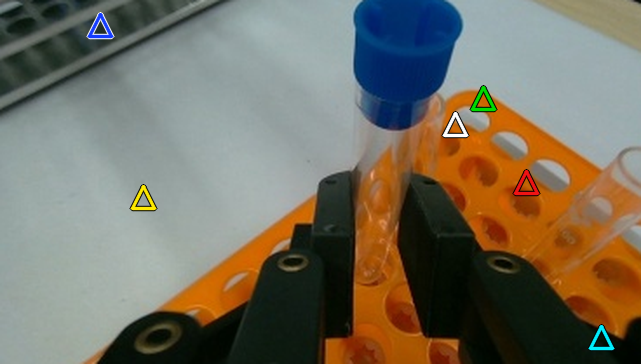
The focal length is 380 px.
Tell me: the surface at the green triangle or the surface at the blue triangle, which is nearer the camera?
the surface at the green triangle
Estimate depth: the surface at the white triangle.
roughly 18.4 centimetres
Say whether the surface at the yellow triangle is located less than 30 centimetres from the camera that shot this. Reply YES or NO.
YES
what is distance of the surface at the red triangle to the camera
roughly 16.3 centimetres
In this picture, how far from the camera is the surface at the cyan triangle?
roughly 5.9 centimetres
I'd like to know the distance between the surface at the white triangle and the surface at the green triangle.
roughly 2.3 centimetres
